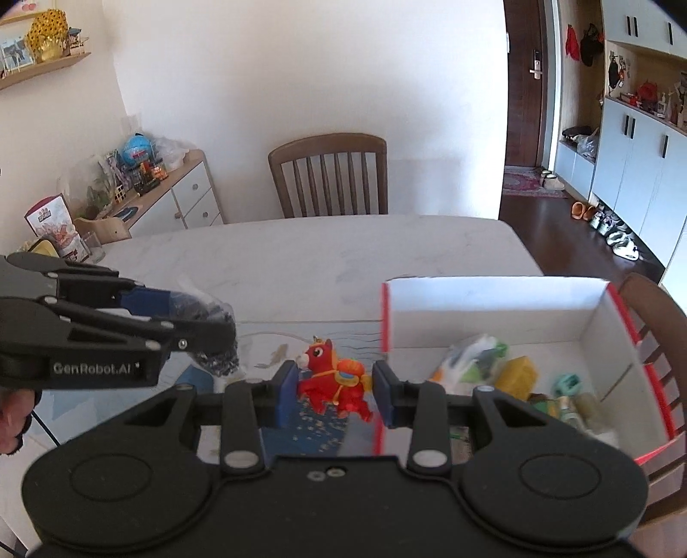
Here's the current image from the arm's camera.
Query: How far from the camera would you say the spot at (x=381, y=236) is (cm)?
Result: 58.2
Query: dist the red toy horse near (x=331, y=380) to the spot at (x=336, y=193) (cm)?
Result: 119.8
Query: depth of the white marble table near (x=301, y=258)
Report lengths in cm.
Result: 56.2
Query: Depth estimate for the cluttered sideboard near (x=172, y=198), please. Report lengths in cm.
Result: 100.7
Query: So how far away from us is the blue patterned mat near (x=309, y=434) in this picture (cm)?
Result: 32.1
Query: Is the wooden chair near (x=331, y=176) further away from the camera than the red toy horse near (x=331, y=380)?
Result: yes
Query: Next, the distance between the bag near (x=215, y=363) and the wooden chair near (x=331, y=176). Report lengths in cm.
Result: 116.0
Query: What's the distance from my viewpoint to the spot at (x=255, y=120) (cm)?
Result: 111.2
